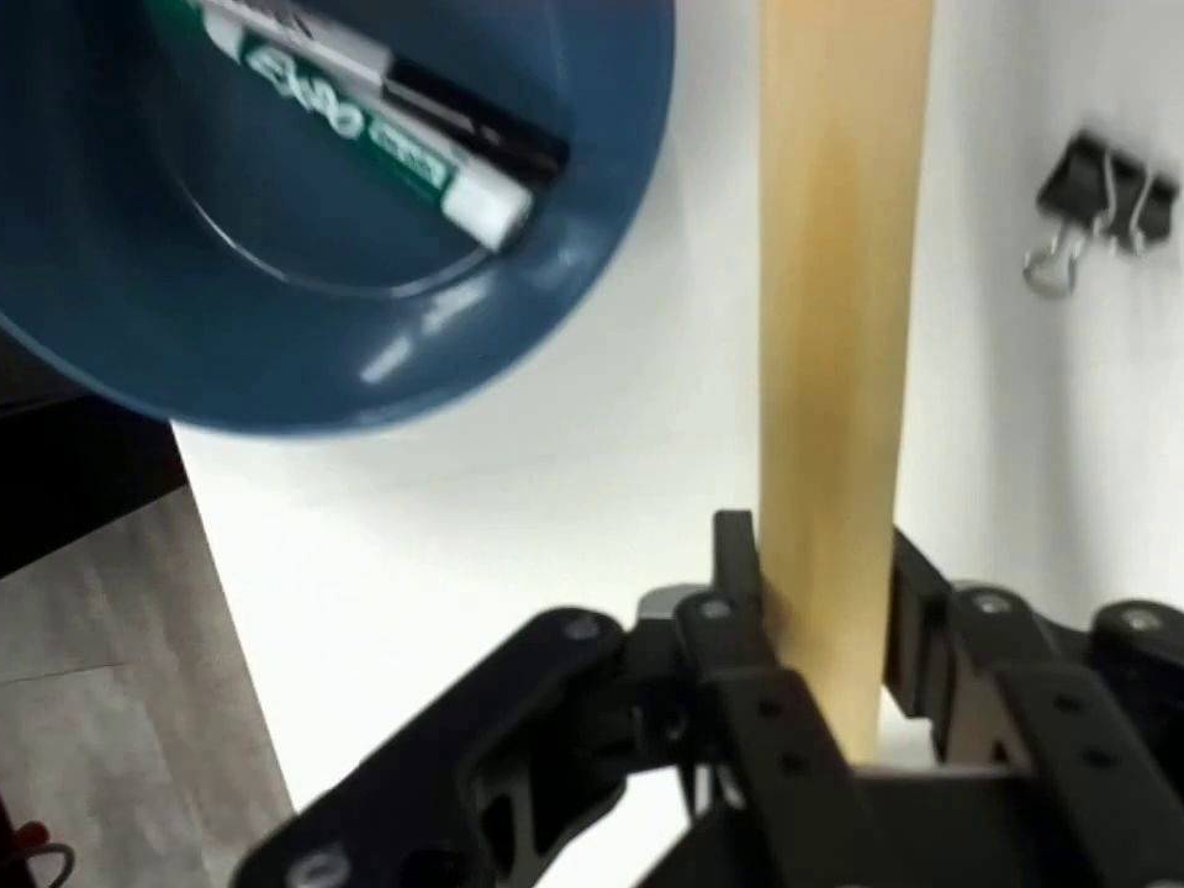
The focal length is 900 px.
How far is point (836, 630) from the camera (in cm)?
13.8
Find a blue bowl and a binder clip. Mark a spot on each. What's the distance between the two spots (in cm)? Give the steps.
Blue bowl: pixel (233, 279), depth ≈ 23.9 cm
Binder clip: pixel (1105, 195), depth ≈ 22.5 cm
Offset in the image plane ≈ 22.3 cm
Depth offset = 23.9 - 22.5 = 1.4 cm
Distance = √(offset in the image plane² + depth offset²) = √(22.3² + 1.4²) = 22.3 cm
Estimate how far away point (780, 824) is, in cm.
7.8
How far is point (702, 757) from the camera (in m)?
0.100
